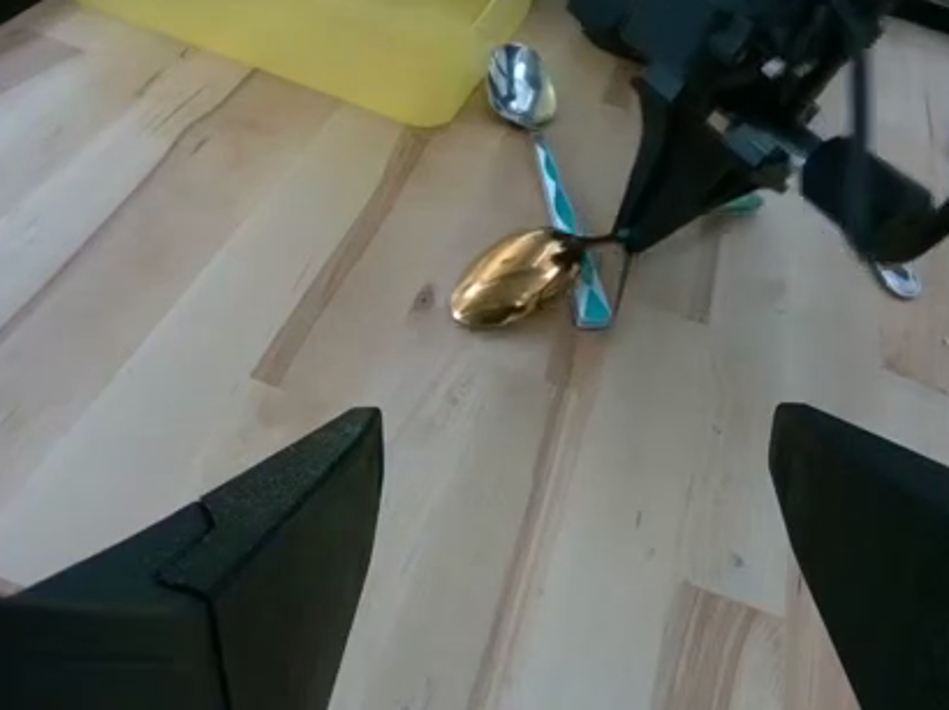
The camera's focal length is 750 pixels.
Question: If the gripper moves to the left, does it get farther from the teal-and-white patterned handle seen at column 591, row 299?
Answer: yes

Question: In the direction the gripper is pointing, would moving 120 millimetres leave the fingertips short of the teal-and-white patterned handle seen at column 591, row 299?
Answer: yes

